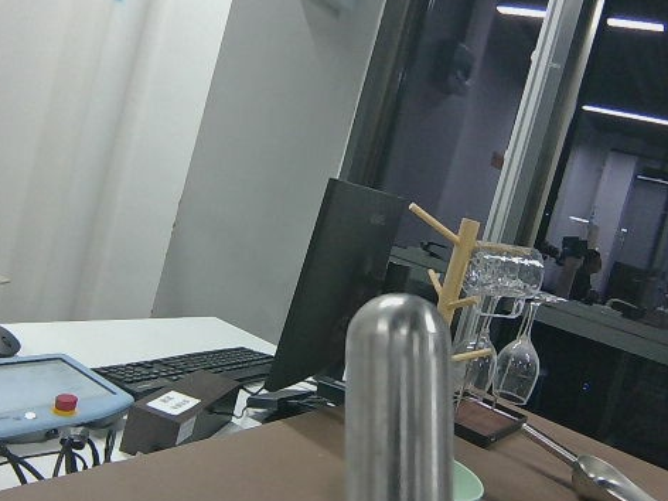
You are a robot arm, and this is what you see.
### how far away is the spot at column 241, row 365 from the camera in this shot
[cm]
It's roughly 132.0 centimetres from the lens.

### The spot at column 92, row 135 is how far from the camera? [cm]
Roughly 240.8 centimetres.

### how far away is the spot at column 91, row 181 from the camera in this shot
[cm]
244.3 centimetres, roughly.

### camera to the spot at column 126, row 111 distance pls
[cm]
Around 245.3 centimetres.

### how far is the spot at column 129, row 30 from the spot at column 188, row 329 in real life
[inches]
Around 53.3 inches, point to point.

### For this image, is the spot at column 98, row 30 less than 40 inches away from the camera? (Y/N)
N

